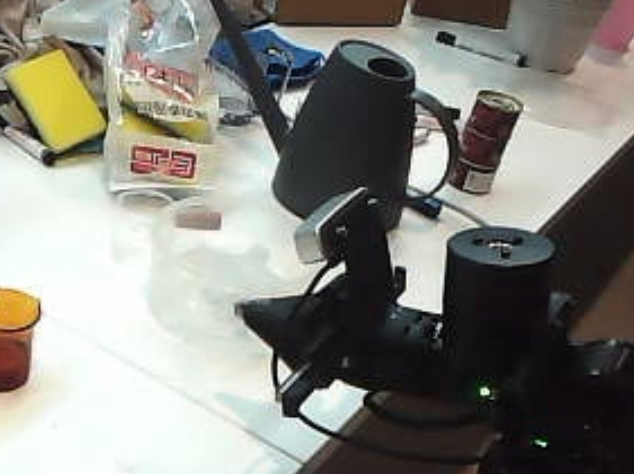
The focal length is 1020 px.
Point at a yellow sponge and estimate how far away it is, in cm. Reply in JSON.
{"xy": [53, 98], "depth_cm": 112.1}
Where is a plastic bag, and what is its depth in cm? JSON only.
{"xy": [163, 100], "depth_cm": 108.6}
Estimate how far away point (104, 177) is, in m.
1.072
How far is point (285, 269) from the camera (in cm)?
99.8
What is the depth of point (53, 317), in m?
0.886
